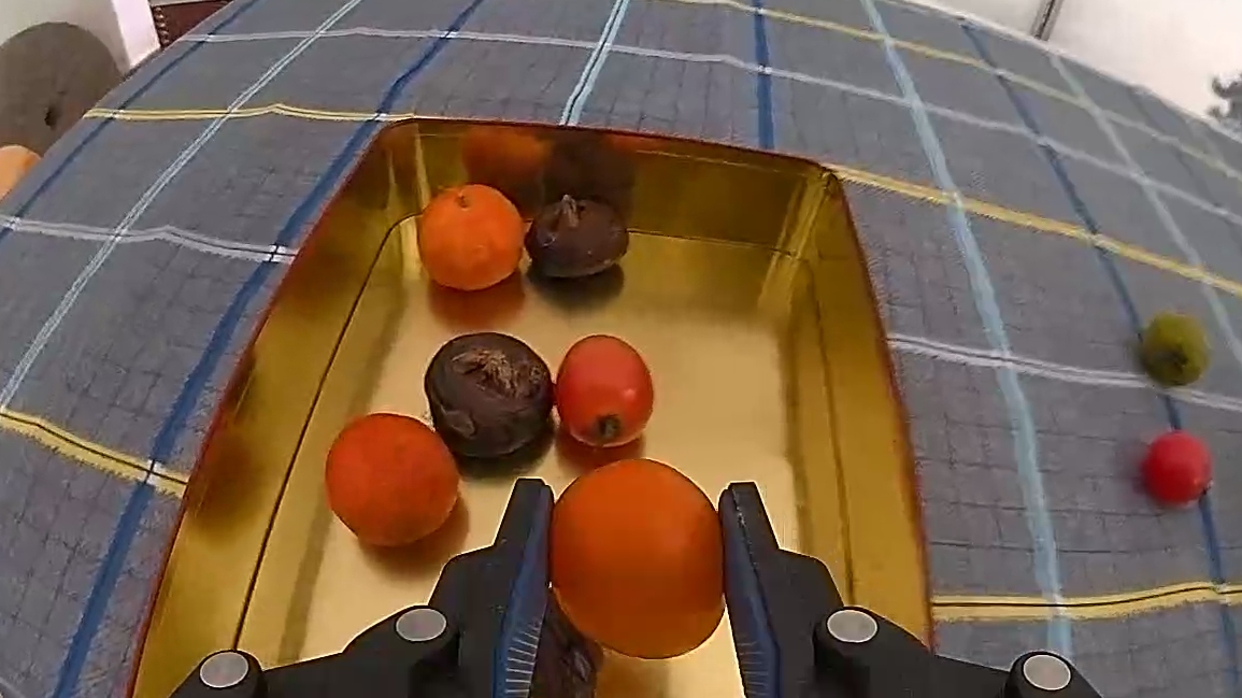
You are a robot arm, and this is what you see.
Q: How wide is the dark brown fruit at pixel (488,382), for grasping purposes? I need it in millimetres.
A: 37
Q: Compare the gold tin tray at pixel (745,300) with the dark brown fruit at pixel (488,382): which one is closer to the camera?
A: dark brown fruit
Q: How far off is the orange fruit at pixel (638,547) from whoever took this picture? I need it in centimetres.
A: 10.5
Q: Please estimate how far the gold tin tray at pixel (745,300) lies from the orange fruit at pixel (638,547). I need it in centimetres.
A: 16.4
